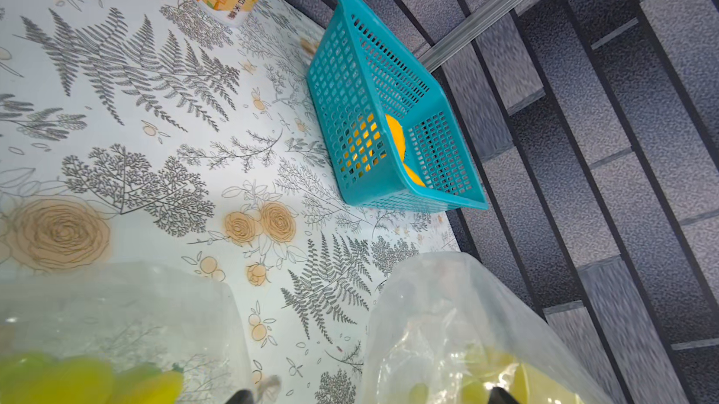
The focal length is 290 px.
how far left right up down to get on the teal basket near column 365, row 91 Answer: Left by 0.1 centimeters and up by 7.7 centimeters.
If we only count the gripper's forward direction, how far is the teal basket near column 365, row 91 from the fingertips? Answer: 26.8 centimeters.
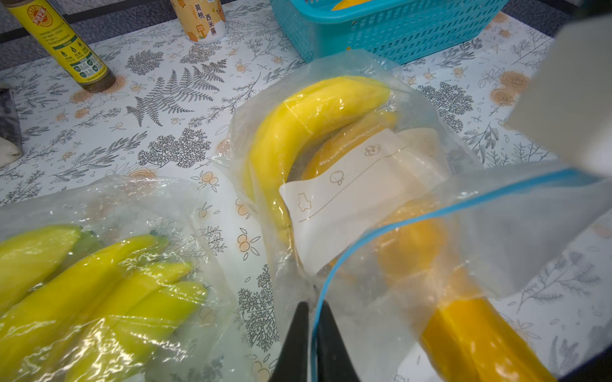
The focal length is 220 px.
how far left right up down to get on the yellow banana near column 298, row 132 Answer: Left by 0.9 centimeters and up by 4.9 centimeters.
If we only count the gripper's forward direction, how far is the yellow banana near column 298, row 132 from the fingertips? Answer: 10.9 centimeters.
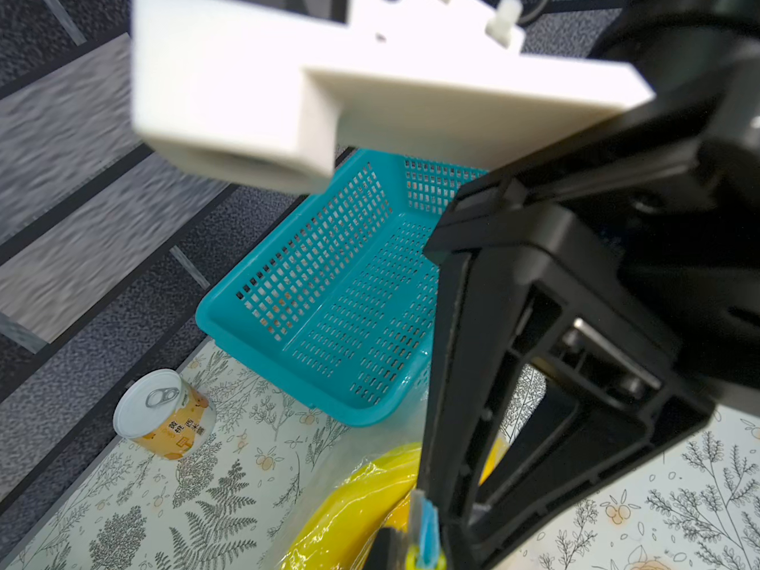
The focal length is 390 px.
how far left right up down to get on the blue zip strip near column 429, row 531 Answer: Right by 0.4 centimeters and up by 1.3 centimeters.
